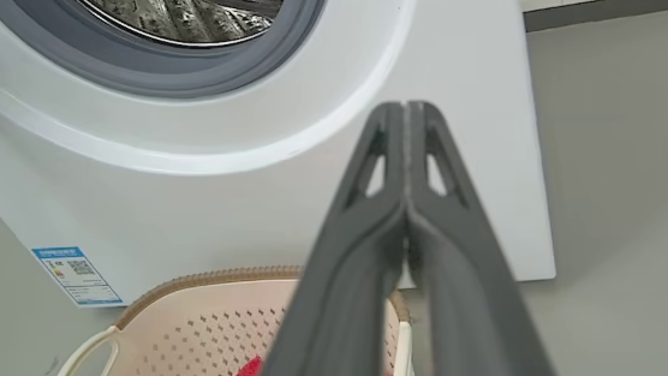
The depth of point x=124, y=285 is 79.3 cm.
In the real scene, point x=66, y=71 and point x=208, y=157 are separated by 15.9 cm, point to point.
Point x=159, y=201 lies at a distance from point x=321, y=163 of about 19.4 cm.
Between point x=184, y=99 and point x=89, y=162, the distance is 13.4 cm.
